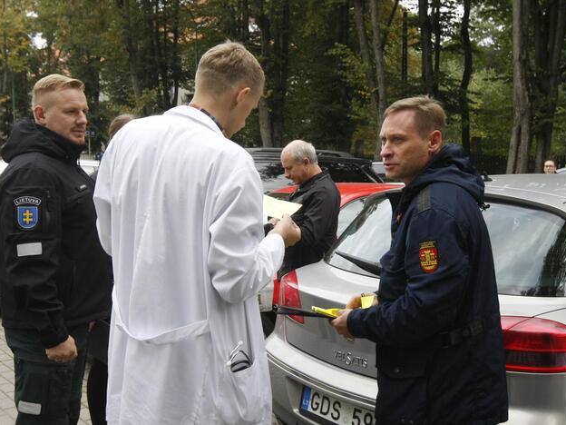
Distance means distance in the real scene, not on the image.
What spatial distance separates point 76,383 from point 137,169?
63.8 inches

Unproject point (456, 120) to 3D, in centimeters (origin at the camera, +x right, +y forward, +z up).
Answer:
(626, 2242, 332)

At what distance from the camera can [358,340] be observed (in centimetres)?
302

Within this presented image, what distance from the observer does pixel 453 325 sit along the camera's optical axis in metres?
2.23

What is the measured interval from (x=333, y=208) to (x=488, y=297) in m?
2.49

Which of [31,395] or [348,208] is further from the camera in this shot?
[348,208]

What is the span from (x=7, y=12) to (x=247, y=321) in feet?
118

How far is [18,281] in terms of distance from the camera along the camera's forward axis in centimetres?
262

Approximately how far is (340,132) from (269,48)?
4331mm

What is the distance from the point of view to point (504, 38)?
21224 mm

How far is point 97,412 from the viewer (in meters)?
3.50

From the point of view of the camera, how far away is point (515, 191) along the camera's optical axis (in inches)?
128

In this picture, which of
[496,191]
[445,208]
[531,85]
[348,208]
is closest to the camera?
[445,208]

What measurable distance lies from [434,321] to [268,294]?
254cm

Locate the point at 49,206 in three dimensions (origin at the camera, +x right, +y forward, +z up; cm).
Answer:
(-99, 275, 3)

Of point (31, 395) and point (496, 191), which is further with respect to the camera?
point (496, 191)

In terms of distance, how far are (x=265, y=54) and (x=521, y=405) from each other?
22.6 meters

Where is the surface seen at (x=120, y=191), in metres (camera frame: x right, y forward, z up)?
(-0.53, 2.07, 0.07)

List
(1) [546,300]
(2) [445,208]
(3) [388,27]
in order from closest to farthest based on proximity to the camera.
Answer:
(2) [445,208], (1) [546,300], (3) [388,27]

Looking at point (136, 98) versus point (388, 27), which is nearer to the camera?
point (388, 27)

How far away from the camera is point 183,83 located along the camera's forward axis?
3214 cm

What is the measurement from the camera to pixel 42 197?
2730 mm

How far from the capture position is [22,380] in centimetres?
279
